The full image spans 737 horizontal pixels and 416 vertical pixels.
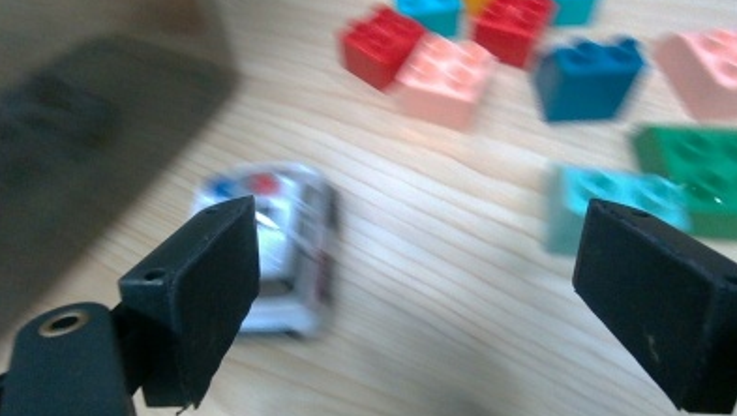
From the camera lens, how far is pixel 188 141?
18.8 centimetres

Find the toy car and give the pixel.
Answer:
(278, 246)

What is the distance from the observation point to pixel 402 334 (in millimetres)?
132

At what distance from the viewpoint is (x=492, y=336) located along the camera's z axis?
0.129 m

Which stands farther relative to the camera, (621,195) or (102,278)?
(102,278)

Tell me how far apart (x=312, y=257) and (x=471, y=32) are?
0.139 m

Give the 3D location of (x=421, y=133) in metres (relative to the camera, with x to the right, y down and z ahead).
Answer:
(0.023, -0.033, 0.179)

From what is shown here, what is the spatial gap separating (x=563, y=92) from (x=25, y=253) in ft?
0.728

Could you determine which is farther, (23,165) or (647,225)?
(23,165)

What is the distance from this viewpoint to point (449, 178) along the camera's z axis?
0.537 ft

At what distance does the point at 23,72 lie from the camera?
22.7 centimetres

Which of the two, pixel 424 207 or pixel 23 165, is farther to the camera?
pixel 23 165

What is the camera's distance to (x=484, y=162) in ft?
0.547

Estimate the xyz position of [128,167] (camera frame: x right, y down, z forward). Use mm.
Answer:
(-106, -18, 182)

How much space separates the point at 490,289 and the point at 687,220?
0.068 meters

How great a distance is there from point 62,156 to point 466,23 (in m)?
0.211

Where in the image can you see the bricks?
(580, 77)

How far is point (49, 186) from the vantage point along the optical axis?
0.180m

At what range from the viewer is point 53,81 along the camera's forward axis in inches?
8.69
